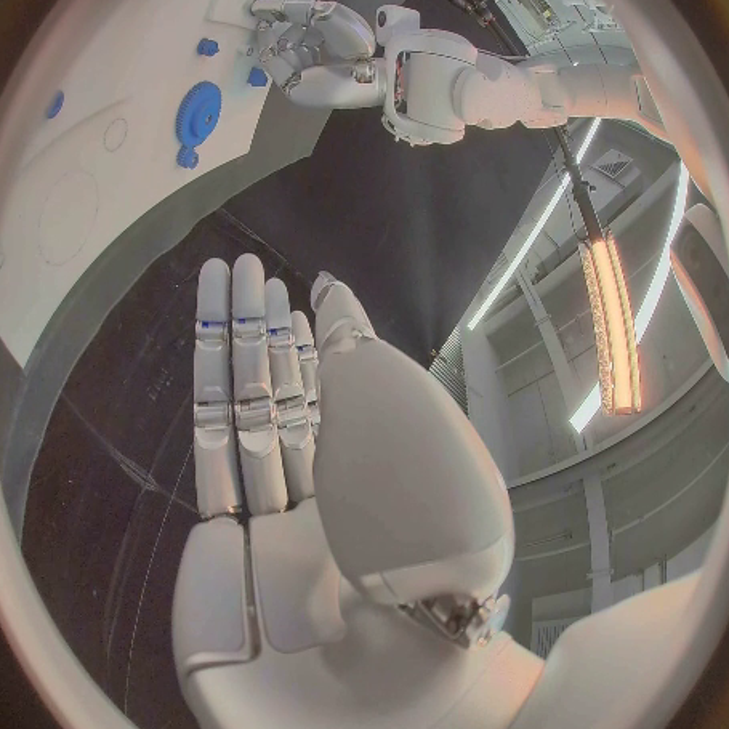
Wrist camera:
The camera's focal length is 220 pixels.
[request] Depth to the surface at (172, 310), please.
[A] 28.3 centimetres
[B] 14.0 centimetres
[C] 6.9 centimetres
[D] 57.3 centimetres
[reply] D
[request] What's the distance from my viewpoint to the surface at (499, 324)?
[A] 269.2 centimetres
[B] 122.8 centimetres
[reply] A
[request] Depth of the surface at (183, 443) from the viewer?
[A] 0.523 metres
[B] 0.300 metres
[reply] A
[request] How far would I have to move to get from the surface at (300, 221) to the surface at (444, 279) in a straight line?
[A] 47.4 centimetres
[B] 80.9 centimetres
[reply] B
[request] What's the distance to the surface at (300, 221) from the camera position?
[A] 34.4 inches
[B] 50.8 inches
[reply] A
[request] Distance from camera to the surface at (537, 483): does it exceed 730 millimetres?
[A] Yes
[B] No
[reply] A
